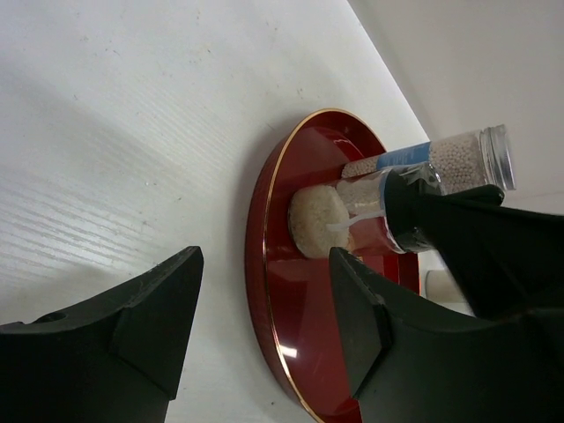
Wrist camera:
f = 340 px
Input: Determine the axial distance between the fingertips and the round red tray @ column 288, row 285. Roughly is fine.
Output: around 2 inches
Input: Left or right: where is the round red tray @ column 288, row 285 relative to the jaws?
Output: right
